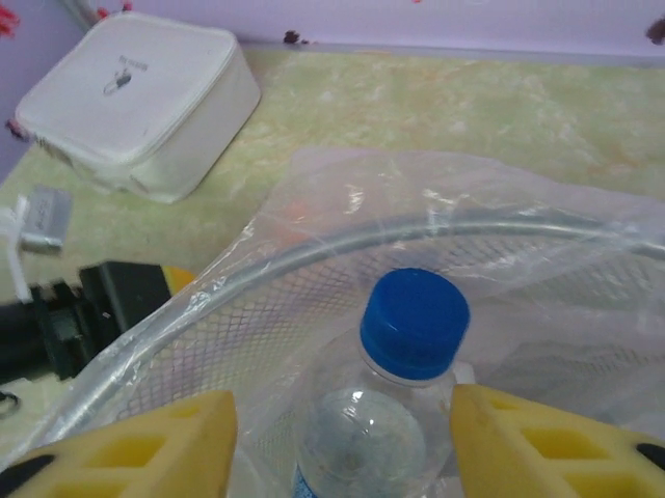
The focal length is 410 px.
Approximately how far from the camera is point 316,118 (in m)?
0.530

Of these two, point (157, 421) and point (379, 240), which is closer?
point (157, 421)

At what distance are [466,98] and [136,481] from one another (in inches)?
20.63

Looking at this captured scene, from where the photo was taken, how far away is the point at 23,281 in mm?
263

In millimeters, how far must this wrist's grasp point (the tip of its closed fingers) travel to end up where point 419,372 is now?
33

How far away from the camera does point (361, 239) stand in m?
0.113

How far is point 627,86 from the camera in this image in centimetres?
45.3

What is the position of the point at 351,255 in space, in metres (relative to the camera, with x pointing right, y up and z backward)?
(0.005, -0.002, -0.116)

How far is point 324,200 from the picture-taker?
11.4 centimetres

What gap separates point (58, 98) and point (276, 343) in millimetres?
554

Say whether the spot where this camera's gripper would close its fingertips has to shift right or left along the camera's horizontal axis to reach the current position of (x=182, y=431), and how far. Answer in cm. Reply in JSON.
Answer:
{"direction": "left", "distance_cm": 2.9}

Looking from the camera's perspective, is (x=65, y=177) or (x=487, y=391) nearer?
(x=487, y=391)

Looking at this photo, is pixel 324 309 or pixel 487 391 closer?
pixel 487 391

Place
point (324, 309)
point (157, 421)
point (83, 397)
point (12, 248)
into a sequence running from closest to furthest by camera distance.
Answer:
point (157, 421) < point (83, 397) < point (324, 309) < point (12, 248)

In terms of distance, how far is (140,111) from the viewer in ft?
1.542

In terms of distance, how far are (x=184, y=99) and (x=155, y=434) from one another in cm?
46.6

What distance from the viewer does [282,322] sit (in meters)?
0.131

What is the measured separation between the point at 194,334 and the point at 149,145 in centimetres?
38.7

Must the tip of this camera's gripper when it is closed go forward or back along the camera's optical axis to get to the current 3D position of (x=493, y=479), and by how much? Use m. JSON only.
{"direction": "back", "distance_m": 0.020}

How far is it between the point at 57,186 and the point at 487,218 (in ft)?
2.136

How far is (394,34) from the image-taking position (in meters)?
0.568

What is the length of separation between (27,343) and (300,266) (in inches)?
8.87

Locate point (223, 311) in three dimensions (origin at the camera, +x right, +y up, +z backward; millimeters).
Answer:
(-32, -18, -118)

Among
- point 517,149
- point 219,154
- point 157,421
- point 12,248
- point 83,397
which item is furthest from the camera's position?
point 219,154

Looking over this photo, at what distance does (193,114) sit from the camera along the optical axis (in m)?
0.469

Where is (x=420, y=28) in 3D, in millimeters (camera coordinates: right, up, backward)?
(116, 303, -549)

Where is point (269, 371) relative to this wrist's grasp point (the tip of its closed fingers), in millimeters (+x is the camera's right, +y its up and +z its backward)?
(-25, -8, -52)
